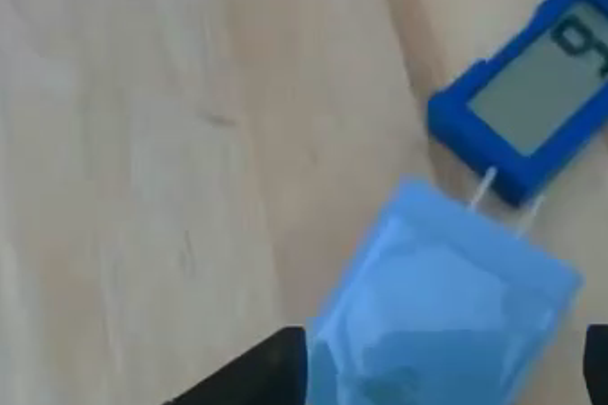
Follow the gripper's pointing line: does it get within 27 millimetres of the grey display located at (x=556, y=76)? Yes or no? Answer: No
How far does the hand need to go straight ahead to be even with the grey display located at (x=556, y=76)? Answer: Roughly 5.9 centimetres
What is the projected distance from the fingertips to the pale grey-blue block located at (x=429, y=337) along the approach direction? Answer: Roughly 0.9 centimetres
